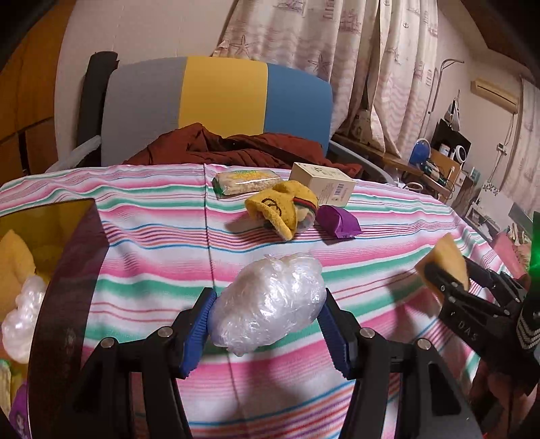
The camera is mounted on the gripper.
- Which is the more faraway one, the point at (x=135, y=213) or the point at (x=219, y=194)?
= point at (x=219, y=194)
- How far from the camera would you say the point at (x=115, y=180) is? Use inches. Roughly is fine. Number only.
= 11
- Which is closest to the camera between the point at (x=228, y=267) and the point at (x=308, y=372)?
= point at (x=308, y=372)
- What is the distance between the camera and the point at (x=247, y=201)? Use inches. Roughly is fine. Number only.
= 8
- From the camera, how far is the point at (x=306, y=95)? Use inches. Roughly is fine. Number only.
= 32
